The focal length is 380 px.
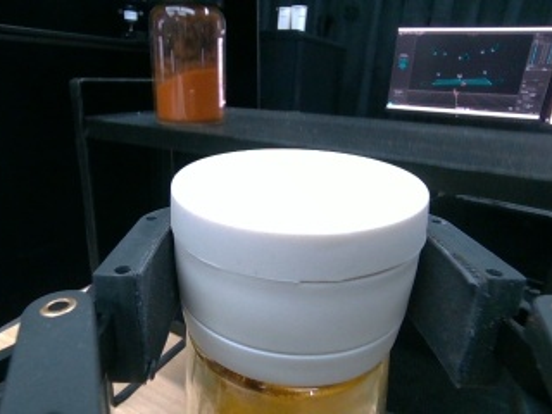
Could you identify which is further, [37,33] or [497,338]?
[37,33]

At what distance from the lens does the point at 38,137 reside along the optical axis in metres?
1.08

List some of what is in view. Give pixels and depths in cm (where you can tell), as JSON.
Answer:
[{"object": "orange jar", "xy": [187, 61], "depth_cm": 26.0}, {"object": "white-lidded jar", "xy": [295, 268]}]

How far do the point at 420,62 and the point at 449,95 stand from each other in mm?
212

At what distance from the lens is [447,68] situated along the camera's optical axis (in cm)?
180.0

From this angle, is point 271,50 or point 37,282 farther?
point 271,50

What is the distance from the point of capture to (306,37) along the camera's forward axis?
5.274 feet

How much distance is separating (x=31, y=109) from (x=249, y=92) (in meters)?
0.72

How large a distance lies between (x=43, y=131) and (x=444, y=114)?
1.71 metres

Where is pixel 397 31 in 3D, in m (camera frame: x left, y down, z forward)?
(-0.591, -0.855, 1.854)

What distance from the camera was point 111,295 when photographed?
66mm

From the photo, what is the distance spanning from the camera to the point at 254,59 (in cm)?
135.8

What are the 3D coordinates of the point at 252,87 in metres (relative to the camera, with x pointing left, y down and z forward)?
(0.088, -0.445, 1.389)

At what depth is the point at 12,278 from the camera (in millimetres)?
1088

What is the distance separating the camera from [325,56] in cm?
187.5

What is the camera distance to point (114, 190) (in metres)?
1.38

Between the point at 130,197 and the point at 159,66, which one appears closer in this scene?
the point at 159,66

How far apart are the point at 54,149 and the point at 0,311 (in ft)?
1.69
